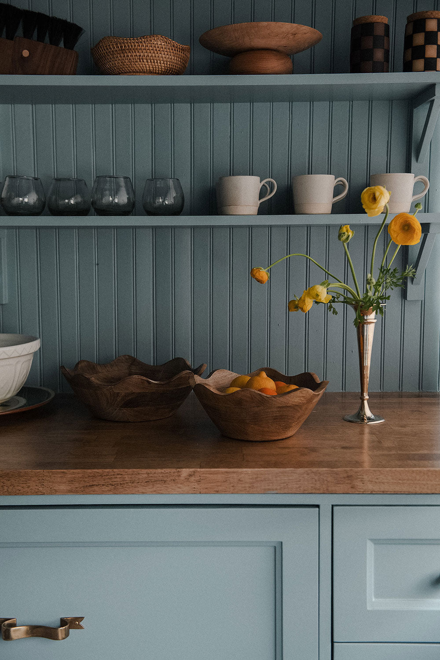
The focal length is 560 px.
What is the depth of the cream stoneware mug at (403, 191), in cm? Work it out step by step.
Edge pixels: (369, 185), (429, 185)
Actual size ~ 15.7 cm
Size in pixels = 429 - 369 = 60 px
Depth = focal length * actual size / size in pixels = 560 * 15.7 / 60 = 146.5 cm
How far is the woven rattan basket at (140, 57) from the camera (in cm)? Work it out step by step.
Edge pixels: (92, 54), (189, 54)
Actual size ~ 24.9 cm
Size in pixels = 189 - 92 = 97 px
Depth = focal length * actual size / size in pixels = 560 * 24.9 / 97 = 143.8 cm
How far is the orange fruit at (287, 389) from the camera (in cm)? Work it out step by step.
Edge pixels: (277, 393), (298, 386)
Actual size ~ 5.0 cm
Size in pixels = sqrt((298 - 277)**2 + (393 - 386)**2) = 22 px
Depth = focal length * actual size / size in pixels = 560 * 5.0 / 22 = 127.3 cm
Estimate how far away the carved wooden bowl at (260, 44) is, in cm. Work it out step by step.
Edge pixels: (199, 40), (320, 40)
Actual size ~ 31.4 cm
Size in pixels = 320 - 199 = 121 px
Depth = focal length * actual size / size in pixels = 560 * 31.4 / 121 = 145.3 cm
